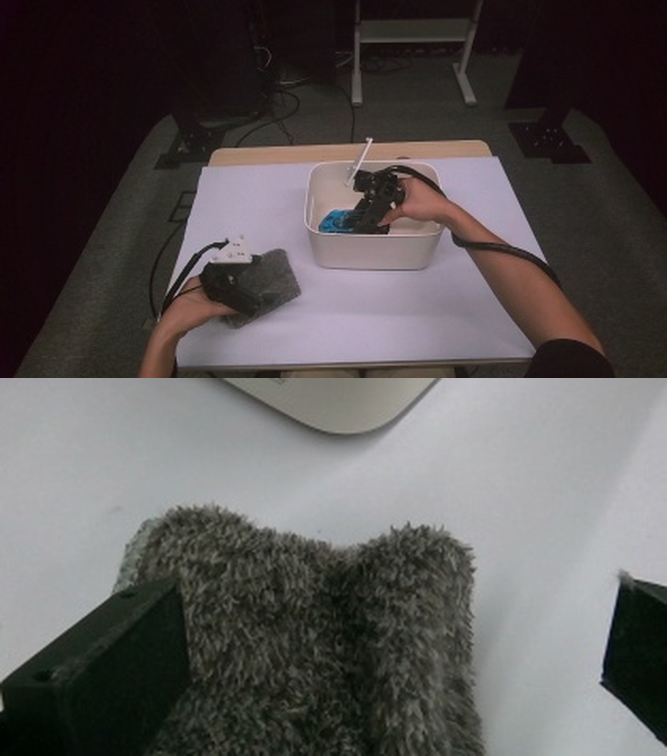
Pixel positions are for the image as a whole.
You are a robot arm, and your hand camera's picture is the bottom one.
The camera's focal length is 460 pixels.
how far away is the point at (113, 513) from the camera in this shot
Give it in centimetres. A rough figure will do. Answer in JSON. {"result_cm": 19}
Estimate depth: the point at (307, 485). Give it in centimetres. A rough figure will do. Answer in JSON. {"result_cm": 20}
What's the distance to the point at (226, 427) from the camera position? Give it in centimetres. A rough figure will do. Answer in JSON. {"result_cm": 21}
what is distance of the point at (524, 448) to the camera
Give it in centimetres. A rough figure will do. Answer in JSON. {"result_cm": 21}
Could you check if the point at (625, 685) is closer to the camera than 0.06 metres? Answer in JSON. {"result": false}
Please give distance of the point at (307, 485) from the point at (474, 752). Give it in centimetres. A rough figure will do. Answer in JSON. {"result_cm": 12}
